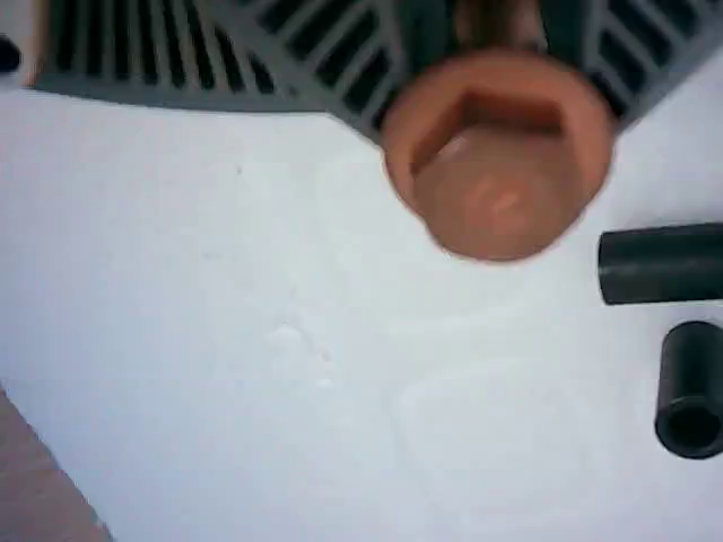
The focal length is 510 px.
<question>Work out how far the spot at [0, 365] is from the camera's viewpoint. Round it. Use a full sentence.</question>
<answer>Relative to the camera, the spot at [0, 365] sits at a depth of 20 centimetres.</answer>
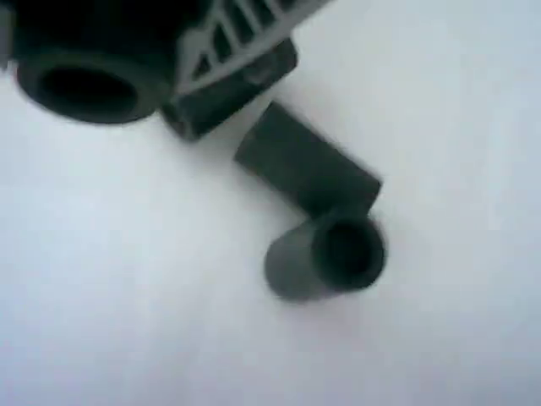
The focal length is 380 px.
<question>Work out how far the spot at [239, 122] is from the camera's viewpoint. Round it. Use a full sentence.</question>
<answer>Relative to the camera, the spot at [239, 122] sits at a depth of 22 centimetres.</answer>
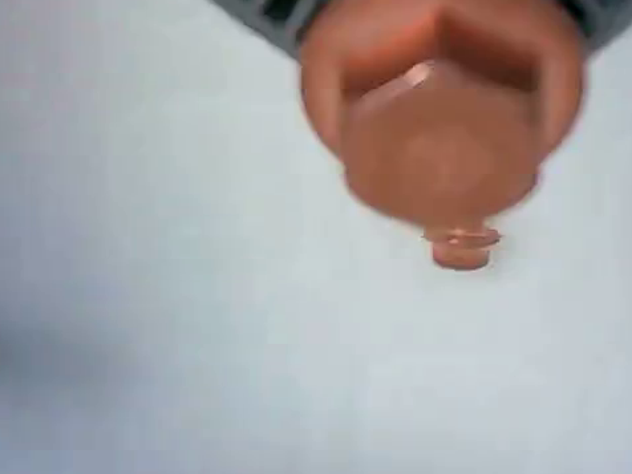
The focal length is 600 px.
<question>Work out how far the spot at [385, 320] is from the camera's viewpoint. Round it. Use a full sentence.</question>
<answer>Relative to the camera, the spot at [385, 320] sits at a depth of 32 centimetres.</answer>
